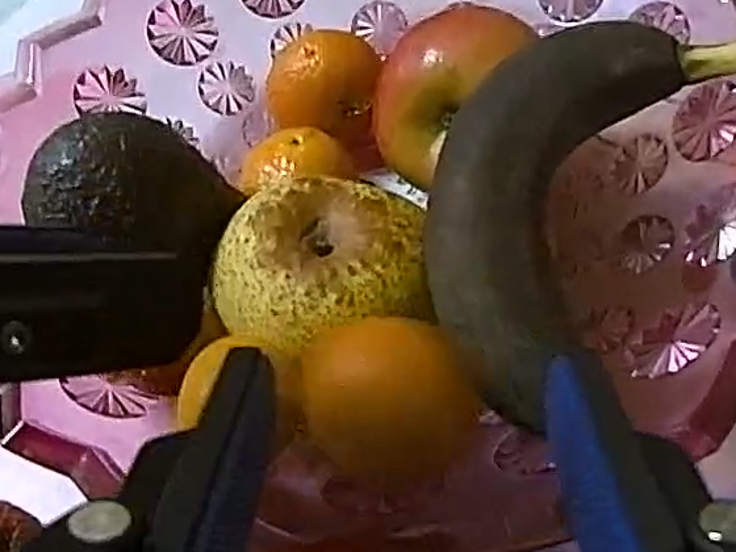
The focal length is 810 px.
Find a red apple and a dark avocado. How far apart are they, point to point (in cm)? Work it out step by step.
Red apple: pixel (440, 63), depth ≈ 25.5 cm
Dark avocado: pixel (126, 182), depth ≈ 20.9 cm
Difference across the image ≈ 9.4 cm
Depth difference = 25.5 - 20.9 = 4.6 cm
Total distance = √(difference across the image² + depth difference²) = √(9.4² + 4.6²) = 10.5 cm
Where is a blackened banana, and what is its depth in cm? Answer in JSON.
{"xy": [578, 80], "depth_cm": 22.1}
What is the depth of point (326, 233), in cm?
21.7
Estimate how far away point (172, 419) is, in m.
0.204
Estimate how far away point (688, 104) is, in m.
0.262
